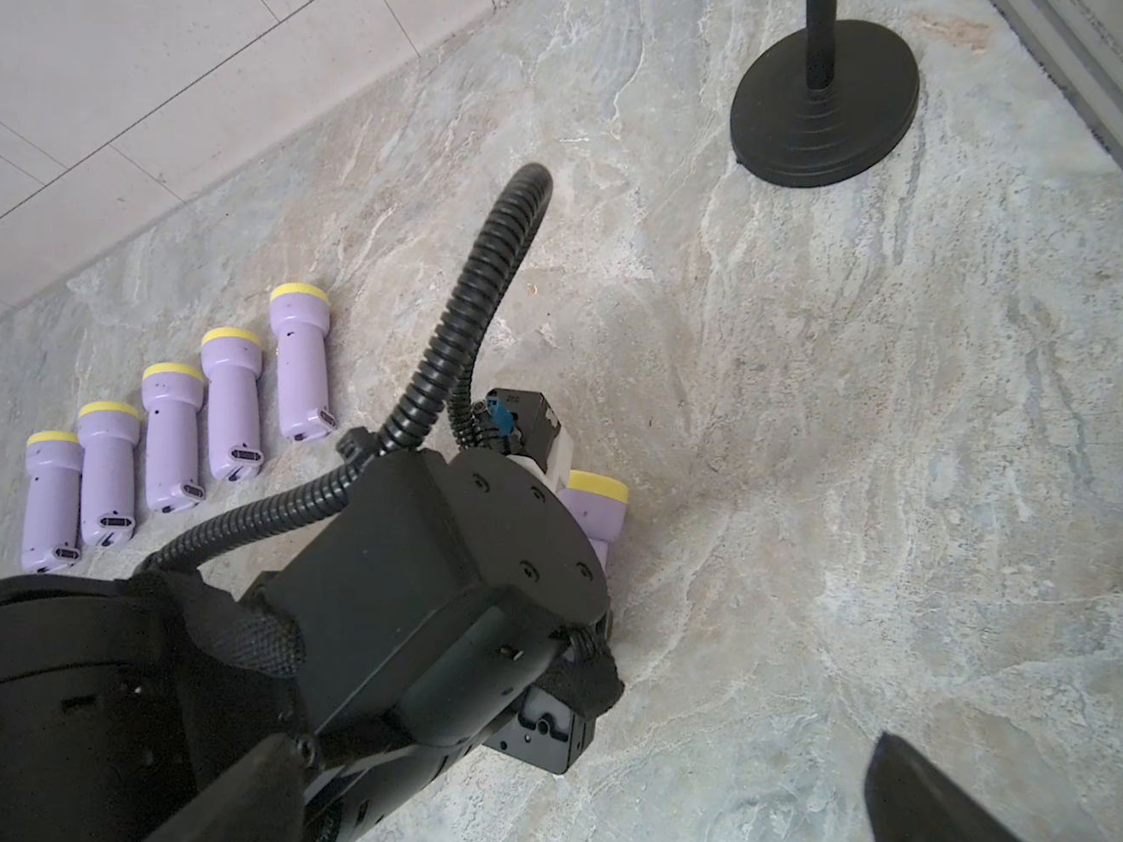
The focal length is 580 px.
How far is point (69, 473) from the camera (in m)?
0.538
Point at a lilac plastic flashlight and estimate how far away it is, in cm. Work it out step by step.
Location: (232, 352)
Opposite edges: (231, 327), (233, 481)
Apparent size = √((233 - 231)² + (481 - 327)²) = 154 px
Physical size ≈ 12.2 cm
Distance from the camera = focal length · physical size / apparent size = 580 · 12.2 / 154 = 45.9 cm
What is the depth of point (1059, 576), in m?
0.272
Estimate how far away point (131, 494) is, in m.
0.518
